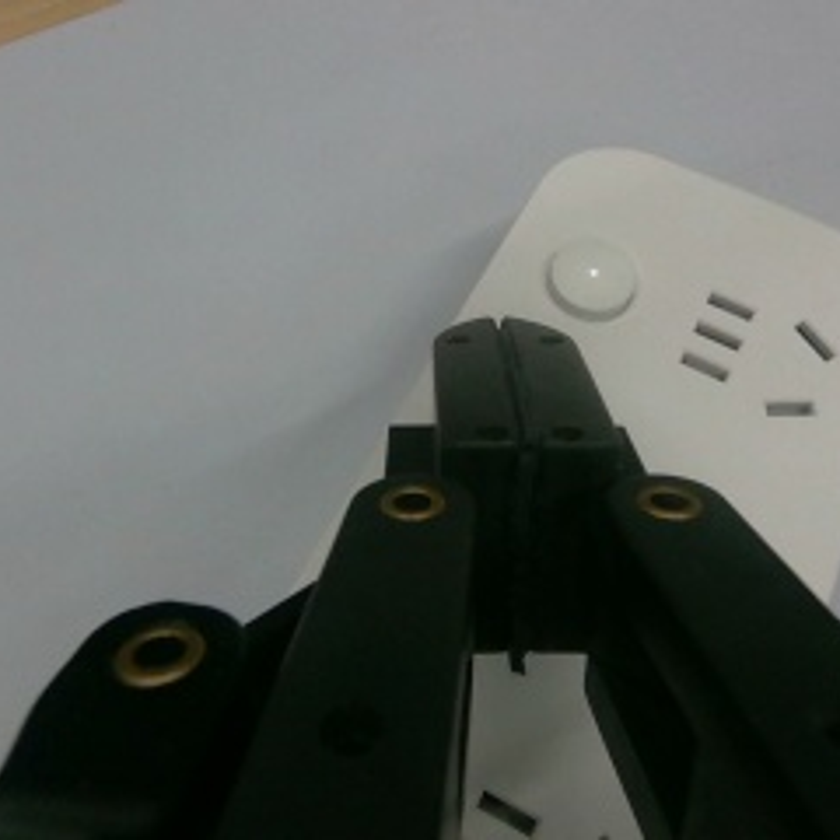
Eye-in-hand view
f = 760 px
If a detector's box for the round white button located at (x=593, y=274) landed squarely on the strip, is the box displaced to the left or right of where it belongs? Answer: right
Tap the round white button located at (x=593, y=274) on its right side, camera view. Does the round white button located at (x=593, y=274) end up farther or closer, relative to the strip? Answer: farther
